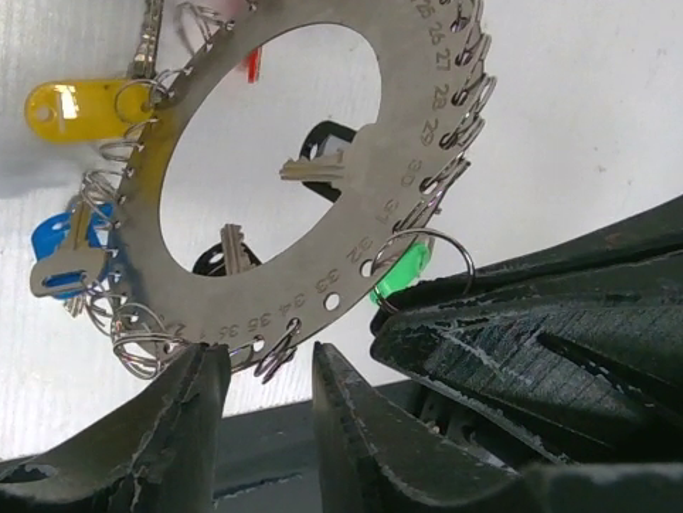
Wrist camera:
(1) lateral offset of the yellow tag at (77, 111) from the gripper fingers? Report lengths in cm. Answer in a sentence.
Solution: The off-center distance of the yellow tag at (77, 111) from the gripper centerline is 7.3 centimetres left.
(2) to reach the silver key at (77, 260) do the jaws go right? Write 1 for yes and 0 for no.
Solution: 0
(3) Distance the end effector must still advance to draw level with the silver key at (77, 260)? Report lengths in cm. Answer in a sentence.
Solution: The gripper's remaining advance to be level with the silver key at (77, 260) is 5.0 centimetres.
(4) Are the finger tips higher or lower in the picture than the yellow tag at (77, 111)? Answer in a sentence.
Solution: The finger tips are lower in the picture.
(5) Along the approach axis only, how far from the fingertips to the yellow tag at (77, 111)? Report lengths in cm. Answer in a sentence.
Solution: The gripper's remaining advance to be level with the yellow tag at (77, 111) is 11.6 centimetres.
